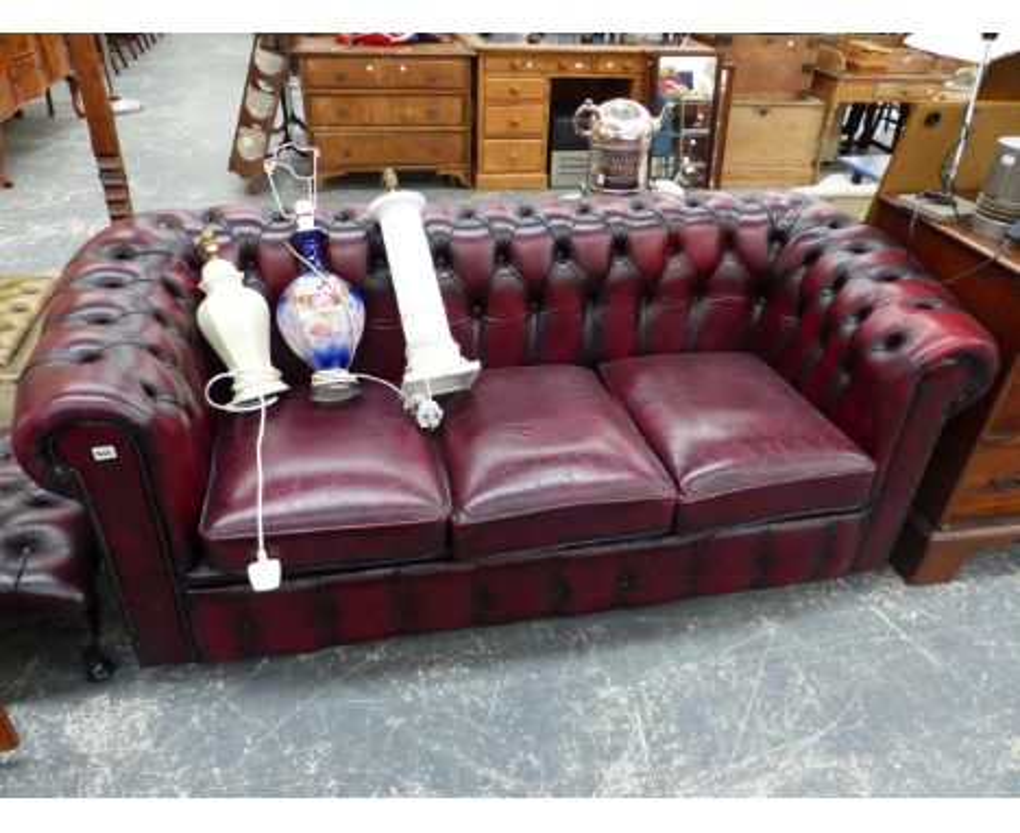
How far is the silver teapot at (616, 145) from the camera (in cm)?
221.7
